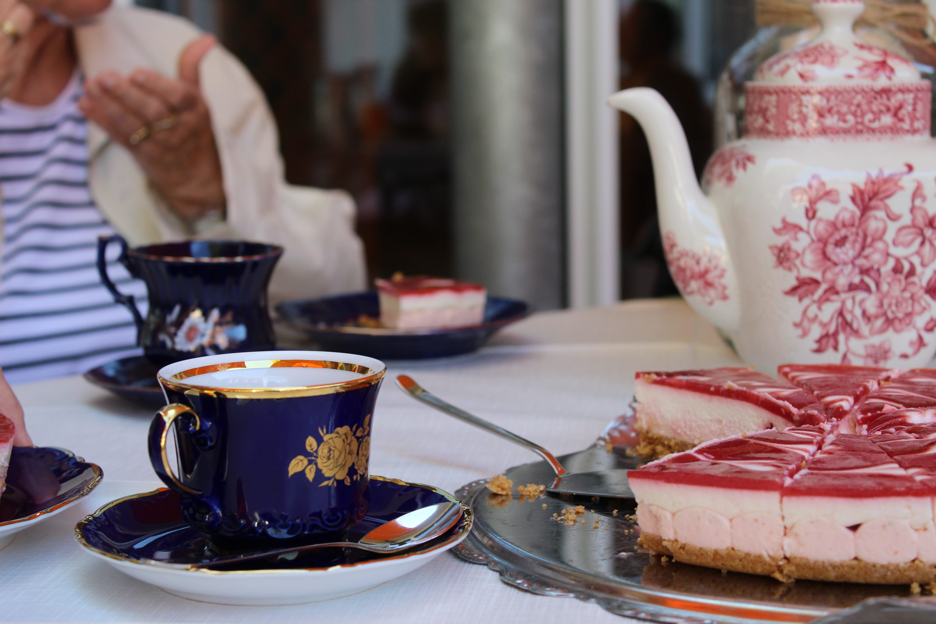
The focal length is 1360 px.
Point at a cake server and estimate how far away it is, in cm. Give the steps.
Pixel: (563, 476)
Endpoints: (397, 381), (633, 497)
Size in pixels = sqrt((633 - 397)**2 + (497 - 381)**2) = 263 px
Real size ~ 11.6 cm
Depth = focal length * real size / size in pixels = 1360 * 11.6 / 263 = 60.0 cm
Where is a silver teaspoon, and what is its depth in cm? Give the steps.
Pixel: (370, 542)
Endpoints: (145, 561), (459, 516)
Size in pixels = sqrt((459 - 145)**2 + (561 - 516)**2) = 317 px
Real size ~ 12.3 cm
Depth = focal length * real size / size in pixels = 1360 * 12.3 / 317 = 52.8 cm
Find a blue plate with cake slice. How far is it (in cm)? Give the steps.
Pixel: (387, 340)
Endpoints: (278, 322), (527, 314)
Size in pixels = sqrt((527 - 278)**2 + (322 - 314)**2) = 249 px
Real size ~ 17.0 cm
Depth = focal length * real size / size in pixels = 1360 * 17.0 / 249 = 92.9 cm
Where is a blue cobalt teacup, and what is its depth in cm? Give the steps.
Pixel: (269, 441)
Endpoints: (151, 452), (370, 431)
Size in pixels = sqrt((370 - 151)**2 + (452 - 431)**2) = 220 px
Real size ~ 8.3 cm
Depth = focal length * real size / size in pixels = 1360 * 8.3 / 220 = 51.3 cm
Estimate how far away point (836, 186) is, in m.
0.747
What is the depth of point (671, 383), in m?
0.674
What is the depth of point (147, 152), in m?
1.168
